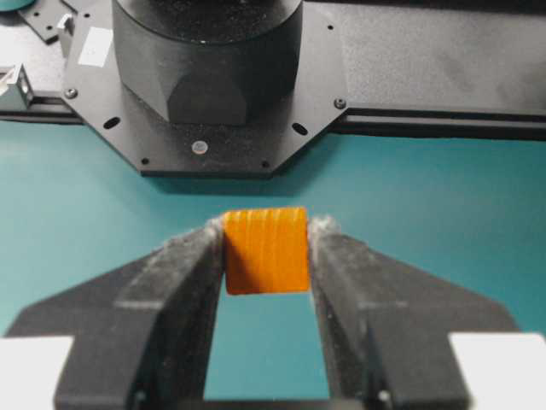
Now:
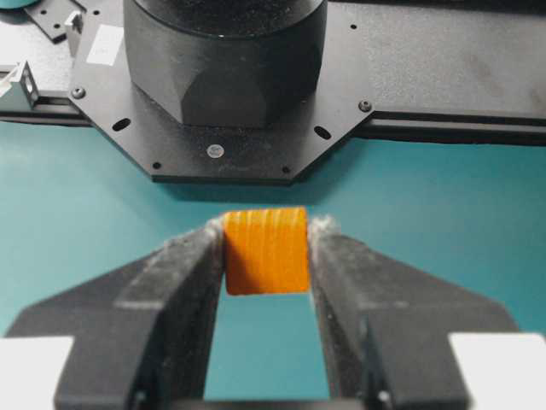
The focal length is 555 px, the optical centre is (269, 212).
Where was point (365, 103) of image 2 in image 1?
[340, 101]
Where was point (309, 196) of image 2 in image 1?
[288, 189]
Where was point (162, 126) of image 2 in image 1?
[150, 124]
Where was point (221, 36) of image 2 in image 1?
[203, 42]
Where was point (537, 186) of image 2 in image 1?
[501, 177]
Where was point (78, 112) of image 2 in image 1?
[71, 111]
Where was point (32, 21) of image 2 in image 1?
[26, 23]
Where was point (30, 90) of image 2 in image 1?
[25, 91]
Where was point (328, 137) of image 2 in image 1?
[305, 133]
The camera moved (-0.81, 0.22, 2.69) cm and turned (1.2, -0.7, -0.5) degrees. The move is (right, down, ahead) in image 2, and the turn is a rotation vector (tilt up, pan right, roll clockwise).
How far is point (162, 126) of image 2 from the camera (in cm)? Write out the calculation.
In image 1: (150, 124)
Lens distortion: small
Corrected for the turn = (150, 124) rotated by (-1.2, 0.7, 0.5) degrees = (158, 135)
Parallax in y = 135 - 126 = 9 px, too small to triangulate
Depth: about 34.8 cm
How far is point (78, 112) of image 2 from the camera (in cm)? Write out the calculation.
In image 1: (71, 111)
Lens distortion: small
Corrected for the turn = (71, 111) rotated by (-1.2, 0.7, 0.5) degrees = (80, 122)
Parallax in y = 122 - 112 = 10 px
Pixels from centre = 122 - 212 = -90 px
Depth = (focal length * move down - pixels from centre * move ahead) / parallax = (555 * 0.22 - (-90) * 2.69) / 10 = (122.1 - (-242.1)) / 10 = 364.2 / 10 = 36.4 cm
